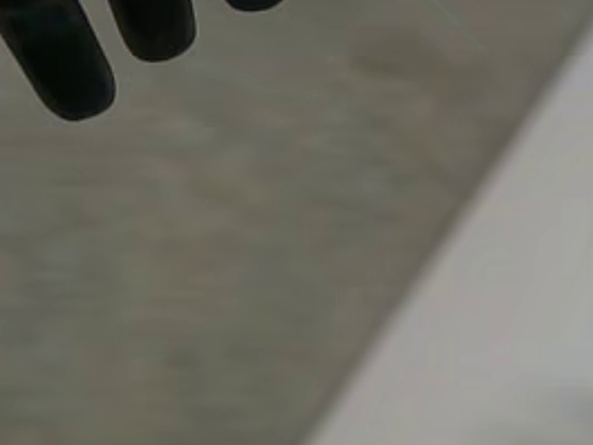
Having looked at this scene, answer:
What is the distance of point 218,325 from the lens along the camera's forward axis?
0.55 m

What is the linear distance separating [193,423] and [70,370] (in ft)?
0.26

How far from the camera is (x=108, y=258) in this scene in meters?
0.54

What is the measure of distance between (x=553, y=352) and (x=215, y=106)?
0.828 feet

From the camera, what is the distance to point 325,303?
1.870 feet

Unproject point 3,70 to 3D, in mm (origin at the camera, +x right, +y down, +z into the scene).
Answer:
(-158, -82, 519)

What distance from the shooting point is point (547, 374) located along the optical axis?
1.371 ft

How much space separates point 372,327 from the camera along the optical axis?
578 millimetres

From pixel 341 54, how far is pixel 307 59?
0.072 feet

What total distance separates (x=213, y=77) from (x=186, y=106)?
2.4 centimetres

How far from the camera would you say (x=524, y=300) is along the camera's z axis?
19.07 inches

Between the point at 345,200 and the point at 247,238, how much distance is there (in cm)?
6.8

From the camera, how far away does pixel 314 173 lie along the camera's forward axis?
56.6 cm

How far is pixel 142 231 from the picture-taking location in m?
0.54

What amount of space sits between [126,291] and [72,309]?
32 millimetres

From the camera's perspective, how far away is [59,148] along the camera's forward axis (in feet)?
1.73

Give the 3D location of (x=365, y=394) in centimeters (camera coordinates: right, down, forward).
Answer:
(4.6, 11.4, 57.4)

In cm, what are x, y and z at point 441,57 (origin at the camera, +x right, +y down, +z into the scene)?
(9.7, -10.8, 58.4)
